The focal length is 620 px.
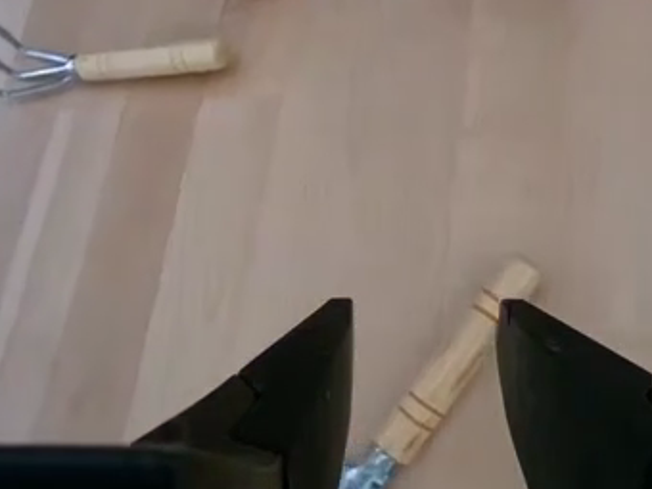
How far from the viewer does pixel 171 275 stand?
0.31 m

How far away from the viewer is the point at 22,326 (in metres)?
0.33

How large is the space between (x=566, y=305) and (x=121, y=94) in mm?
265

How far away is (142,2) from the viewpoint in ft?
1.23

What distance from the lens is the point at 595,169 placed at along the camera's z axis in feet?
0.85

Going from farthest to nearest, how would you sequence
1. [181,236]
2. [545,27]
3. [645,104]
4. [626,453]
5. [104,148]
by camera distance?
[104,148]
[181,236]
[545,27]
[645,104]
[626,453]

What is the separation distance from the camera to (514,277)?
0.26 metres

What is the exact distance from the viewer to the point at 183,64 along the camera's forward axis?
0.34 m

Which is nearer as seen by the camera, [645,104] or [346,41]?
[645,104]

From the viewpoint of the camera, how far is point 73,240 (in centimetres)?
33.8

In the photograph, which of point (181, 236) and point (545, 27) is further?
point (181, 236)

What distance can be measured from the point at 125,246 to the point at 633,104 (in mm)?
255

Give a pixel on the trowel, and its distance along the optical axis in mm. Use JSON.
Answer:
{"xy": [440, 403], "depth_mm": 253}

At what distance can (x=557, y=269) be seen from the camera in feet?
0.84

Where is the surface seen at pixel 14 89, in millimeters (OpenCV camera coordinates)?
(-190, -95, 386)

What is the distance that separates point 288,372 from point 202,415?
13mm

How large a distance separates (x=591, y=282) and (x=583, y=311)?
0.01 m

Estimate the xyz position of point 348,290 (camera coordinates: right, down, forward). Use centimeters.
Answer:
(1.0, 2.1, 28.2)
